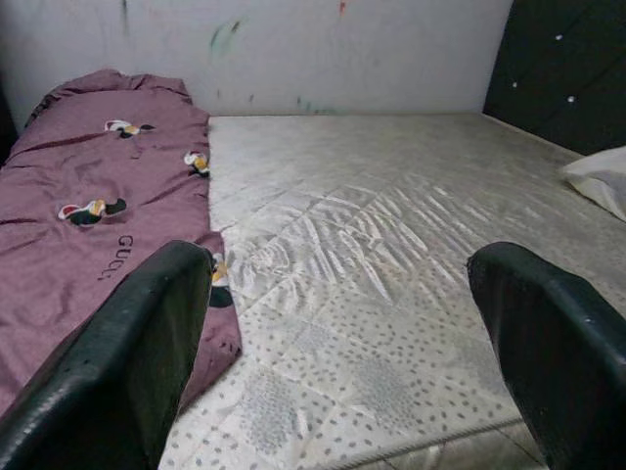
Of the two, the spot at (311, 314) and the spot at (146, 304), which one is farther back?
The spot at (311, 314).
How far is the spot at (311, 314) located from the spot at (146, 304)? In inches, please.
22.3 inches.
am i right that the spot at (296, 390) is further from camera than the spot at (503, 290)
Yes.
